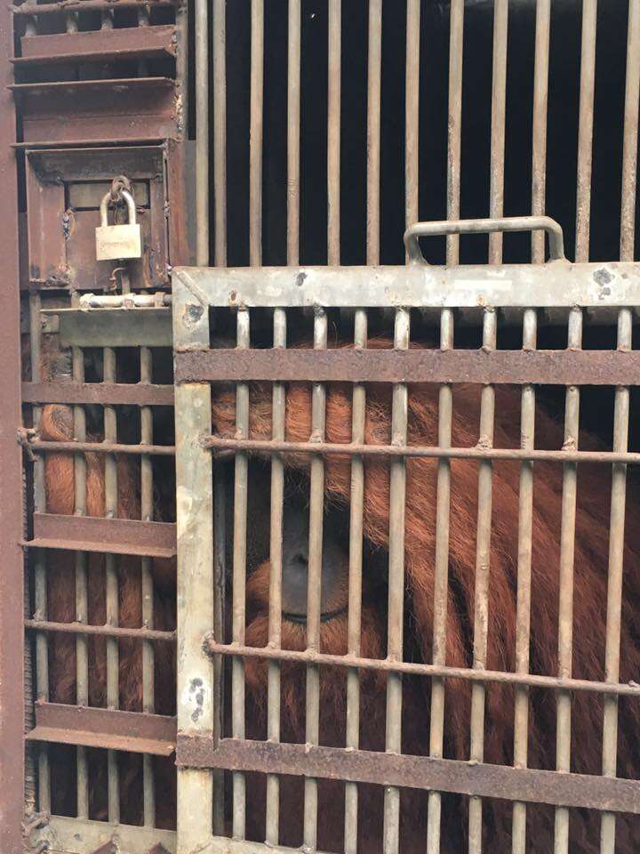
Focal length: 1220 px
the brass padlock @ (118, 233) grip opening ... 0.05 m.
longest side of the metal handle @ (486, 229) ... 0.16 m.
the horizontal metal bar @ (92, 85) span ... 0.19 m.
range to the brass padlock @ (118, 233) ... 1.37 m.
lens-to-metal handle @ (486, 229) distance ... 1.21 m.
the horizontal metal bar @ (92, 85) to the brass padlock @ (118, 233) straight line ... 0.17 m.
